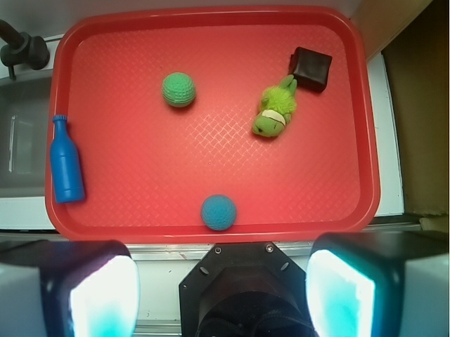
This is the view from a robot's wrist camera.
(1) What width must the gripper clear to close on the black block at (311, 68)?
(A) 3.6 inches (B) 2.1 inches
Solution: B
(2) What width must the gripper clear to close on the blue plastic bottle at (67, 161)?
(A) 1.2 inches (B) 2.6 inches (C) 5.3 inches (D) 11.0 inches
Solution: A
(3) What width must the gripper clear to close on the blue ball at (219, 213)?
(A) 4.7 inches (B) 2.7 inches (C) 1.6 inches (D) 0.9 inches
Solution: C
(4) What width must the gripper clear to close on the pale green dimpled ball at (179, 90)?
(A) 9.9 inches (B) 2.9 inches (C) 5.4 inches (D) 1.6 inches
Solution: D
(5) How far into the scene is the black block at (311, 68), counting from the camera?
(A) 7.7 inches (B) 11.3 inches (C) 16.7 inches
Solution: B
